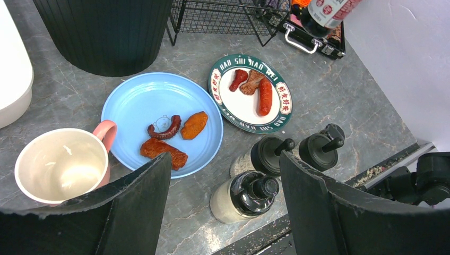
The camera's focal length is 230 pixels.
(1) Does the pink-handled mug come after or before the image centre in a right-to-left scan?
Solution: after
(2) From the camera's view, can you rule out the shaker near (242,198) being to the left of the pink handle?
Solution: yes
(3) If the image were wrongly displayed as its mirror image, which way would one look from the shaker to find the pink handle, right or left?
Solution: right
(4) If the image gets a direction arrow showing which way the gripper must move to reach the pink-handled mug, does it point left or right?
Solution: left
